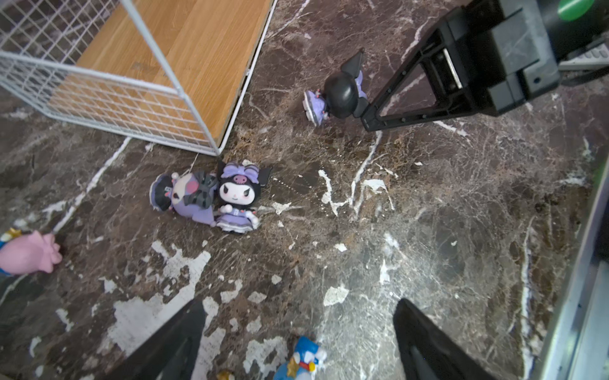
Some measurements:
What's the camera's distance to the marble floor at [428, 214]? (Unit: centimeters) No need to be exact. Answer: Roughly 21cm.
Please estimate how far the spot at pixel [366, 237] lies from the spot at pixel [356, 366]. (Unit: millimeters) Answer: Somewhere around 97mm.
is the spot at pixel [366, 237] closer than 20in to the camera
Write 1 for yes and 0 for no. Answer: 1
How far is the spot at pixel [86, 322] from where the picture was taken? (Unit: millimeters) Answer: Somewhere near 174mm.
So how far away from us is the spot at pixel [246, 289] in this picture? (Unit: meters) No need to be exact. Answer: Its depth is about 0.19m.
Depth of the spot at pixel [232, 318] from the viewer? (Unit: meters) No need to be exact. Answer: Around 0.18m.
